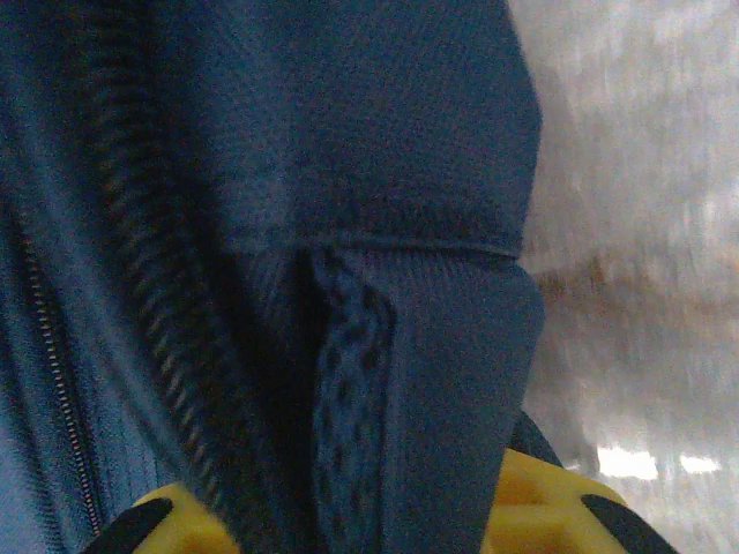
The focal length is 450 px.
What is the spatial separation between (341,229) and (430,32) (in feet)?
0.127

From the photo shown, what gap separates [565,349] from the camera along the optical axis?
114 millimetres

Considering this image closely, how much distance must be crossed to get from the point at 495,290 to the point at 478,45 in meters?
0.047

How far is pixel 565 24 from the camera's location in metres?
0.098

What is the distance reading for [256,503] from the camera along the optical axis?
0.198 ft

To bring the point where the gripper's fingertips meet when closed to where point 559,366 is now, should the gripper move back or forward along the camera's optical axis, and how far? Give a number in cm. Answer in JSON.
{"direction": "forward", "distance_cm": 2.3}

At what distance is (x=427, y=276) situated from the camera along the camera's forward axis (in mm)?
65

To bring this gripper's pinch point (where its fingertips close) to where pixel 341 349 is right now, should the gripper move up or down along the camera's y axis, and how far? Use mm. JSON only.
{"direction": "up", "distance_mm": 26}

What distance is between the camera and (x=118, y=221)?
0.060m

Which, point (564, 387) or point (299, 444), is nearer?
point (299, 444)

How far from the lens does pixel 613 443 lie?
0.114m

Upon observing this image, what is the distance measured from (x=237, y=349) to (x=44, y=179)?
1.39 inches

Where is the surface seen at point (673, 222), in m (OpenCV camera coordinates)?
(0.066, -0.012, 0.097)

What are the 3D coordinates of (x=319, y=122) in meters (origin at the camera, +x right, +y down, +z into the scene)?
(-0.008, -0.023, 0.066)

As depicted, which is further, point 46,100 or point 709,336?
point 709,336

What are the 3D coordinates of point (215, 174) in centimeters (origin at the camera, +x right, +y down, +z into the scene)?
(-2.2, -1.5, 6.5)

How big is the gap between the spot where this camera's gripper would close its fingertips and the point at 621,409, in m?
0.064

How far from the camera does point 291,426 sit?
65mm

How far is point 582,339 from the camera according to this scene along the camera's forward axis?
112mm

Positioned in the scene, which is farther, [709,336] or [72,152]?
[709,336]

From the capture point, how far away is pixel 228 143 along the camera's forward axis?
65 mm

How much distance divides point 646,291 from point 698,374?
0.022 metres

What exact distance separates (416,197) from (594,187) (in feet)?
0.183

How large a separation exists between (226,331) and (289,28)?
45mm

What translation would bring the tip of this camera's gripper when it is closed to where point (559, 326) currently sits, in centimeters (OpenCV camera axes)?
(4.7, -2.3, 2.0)
